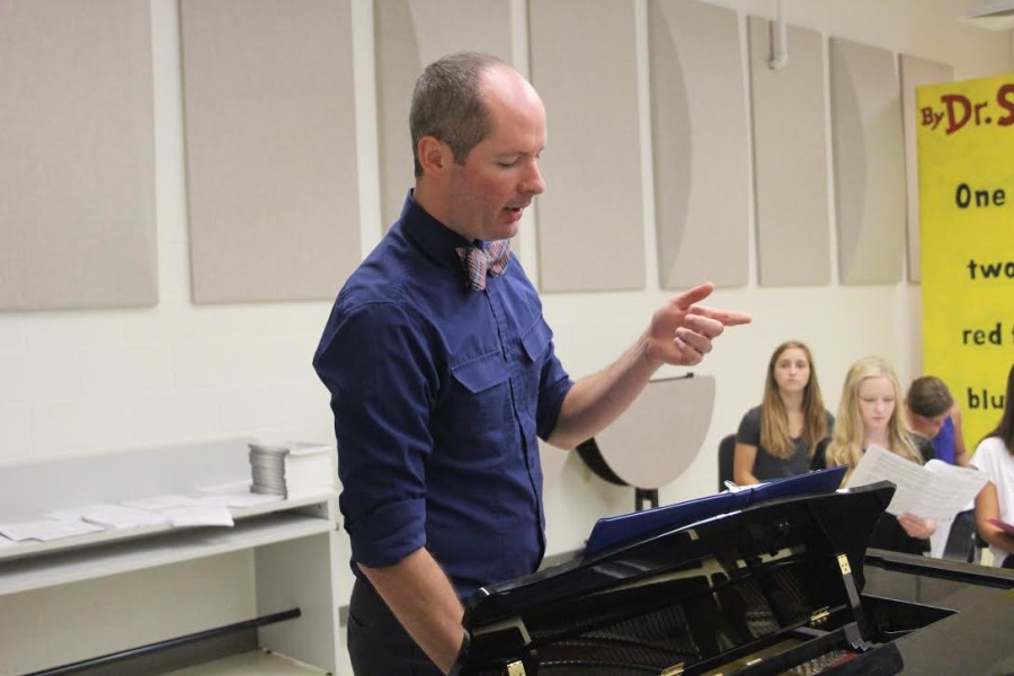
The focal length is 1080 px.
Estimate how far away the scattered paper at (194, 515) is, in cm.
331.6
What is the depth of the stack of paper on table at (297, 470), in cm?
368.0
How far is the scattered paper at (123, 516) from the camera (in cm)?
330.7
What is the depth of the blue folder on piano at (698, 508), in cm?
140.0
